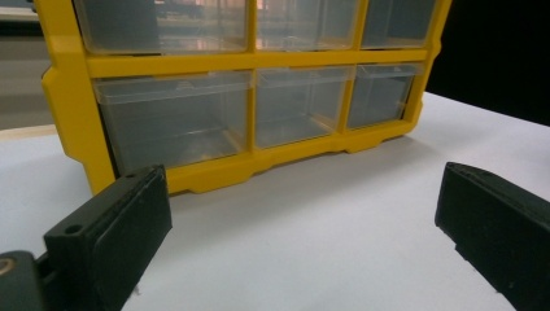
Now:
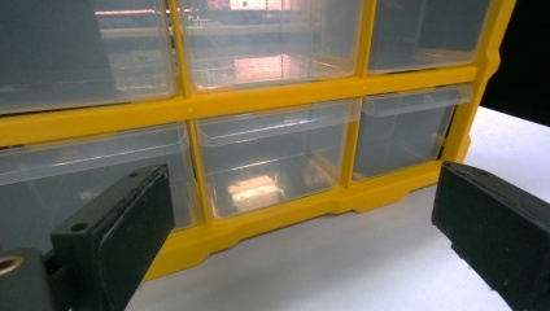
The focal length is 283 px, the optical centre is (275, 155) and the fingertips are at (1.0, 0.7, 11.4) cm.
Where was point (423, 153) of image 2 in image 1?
[391, 115]
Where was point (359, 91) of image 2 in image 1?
[355, 60]
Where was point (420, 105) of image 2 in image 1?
[393, 73]
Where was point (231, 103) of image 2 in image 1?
[279, 59]
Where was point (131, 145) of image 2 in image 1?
[218, 82]
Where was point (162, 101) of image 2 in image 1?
[238, 54]
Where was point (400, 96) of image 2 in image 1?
[379, 66]
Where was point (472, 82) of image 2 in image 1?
[424, 61]
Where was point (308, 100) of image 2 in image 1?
[324, 63]
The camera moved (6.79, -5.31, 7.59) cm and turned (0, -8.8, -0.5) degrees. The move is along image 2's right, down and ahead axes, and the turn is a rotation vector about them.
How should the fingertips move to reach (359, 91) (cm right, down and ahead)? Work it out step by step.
Same point in image 1: (355, 60)
Lens distortion: small
Corrected for the turn = (355, 60) rotated by (0, 8.8, 0.5) degrees = (405, 55)
Disparity in x = 405 - 359 = 46 px
Pixels from centre = 405 - 275 = 130 px
Depth = (focal length * move right - pixels from centre * move ahead) / disparity = (283 * 6.79 - 130 * 7.59) / 46 = (1921.57 - 986.7) / 46 = 934.87 / 46 = 20.3 cm
Right of the camera = (x - centre x) * depth / focal length = (359 - 275) * 20.3 / 283 = 6.0 cm
Down from the camera = (y - centre y) * depth / focal length = (91 - 155) * 20.3 / 283 = -4.6 cm
Offset = (right, down, depth) - fingertips = (6.0, -4.6, 20.3) - (1.0, 0.7, 11.4) = (5.0, -5.3, 8.9) cm
Is that point where the fingertips would close? no
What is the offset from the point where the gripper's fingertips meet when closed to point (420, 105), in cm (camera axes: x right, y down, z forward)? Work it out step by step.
Same point in image 1: (393, 73)
Lens distortion: small
Corrected for the turn = (393, 73) rotated by (0, 8.8, 0.5) degrees = (449, 68)
Disparity in y = 68 - 105 = -37 px
Pixels from centre = 68 - 155 = -87 px
Depth = (focal length * move down - pixels from centre * move ahead) / disparity = (283 * (-5.31) - (-87) * 7.59) / (-37) = (-1502.73 - (-660.33)) / (-37) = -842.4 / (-37) = 22.8 cm
Right of the camera ~ 11.9 cm
Down from the camera ~ -4.1 cm
Offset = (right, down, depth) - fingertips = (11.9, -4.1, 22.8) - (1.0, 0.7, 11.4) = (10.9, -4.8, 11.4) cm
Is that point where the fingertips would close? no
